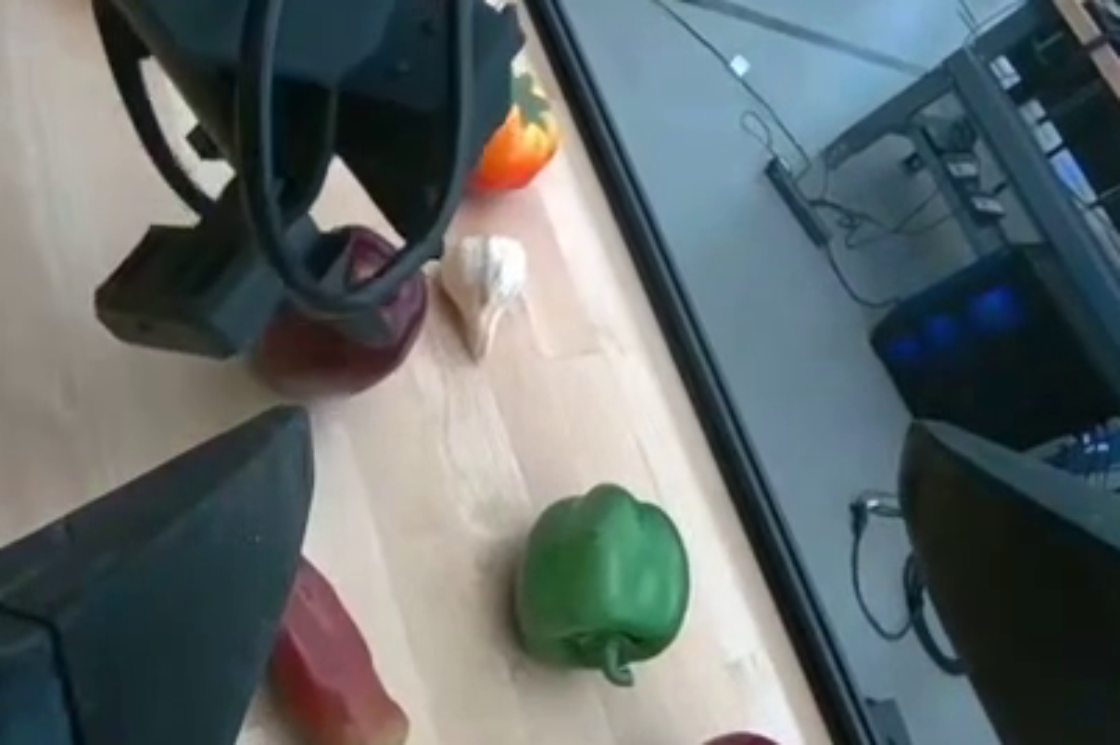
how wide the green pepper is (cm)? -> 7.8 cm
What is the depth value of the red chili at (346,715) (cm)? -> 33.7 cm
